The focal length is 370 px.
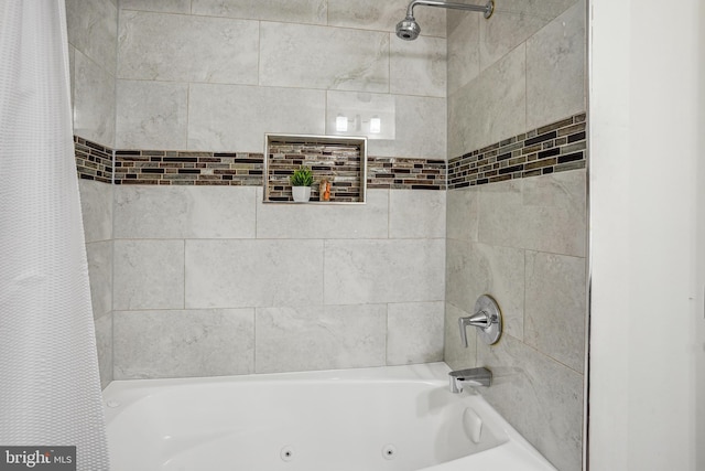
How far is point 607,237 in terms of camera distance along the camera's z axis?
0.90 m

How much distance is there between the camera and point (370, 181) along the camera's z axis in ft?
5.72

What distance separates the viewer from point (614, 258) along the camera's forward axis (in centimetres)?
90

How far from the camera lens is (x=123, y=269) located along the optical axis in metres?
1.59

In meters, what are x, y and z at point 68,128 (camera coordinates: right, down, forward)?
(-0.64, -0.24, 0.83)

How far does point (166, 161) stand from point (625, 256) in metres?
1.68

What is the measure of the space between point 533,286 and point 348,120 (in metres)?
1.07

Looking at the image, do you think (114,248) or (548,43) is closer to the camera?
(548,43)

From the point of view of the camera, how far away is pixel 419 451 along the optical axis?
1553 mm

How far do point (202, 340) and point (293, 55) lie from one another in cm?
134

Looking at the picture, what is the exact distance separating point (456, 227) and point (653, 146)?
0.86 m

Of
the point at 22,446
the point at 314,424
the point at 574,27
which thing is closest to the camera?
the point at 22,446

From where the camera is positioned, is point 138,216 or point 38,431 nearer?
point 38,431

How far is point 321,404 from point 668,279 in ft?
4.27

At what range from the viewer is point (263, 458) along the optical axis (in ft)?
5.03

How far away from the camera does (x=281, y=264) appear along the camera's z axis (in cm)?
168

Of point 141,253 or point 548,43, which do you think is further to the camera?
point 141,253

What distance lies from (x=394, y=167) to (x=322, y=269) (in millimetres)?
595

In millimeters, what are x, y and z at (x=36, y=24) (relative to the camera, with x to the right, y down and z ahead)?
(-671, -447, 785)

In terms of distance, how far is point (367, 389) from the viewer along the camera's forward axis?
162 centimetres

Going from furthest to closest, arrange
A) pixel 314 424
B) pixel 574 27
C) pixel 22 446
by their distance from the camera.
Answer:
pixel 314 424 → pixel 574 27 → pixel 22 446

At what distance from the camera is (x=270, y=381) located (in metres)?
1.59

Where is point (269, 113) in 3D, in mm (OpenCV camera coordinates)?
(-375, -551, 1664)
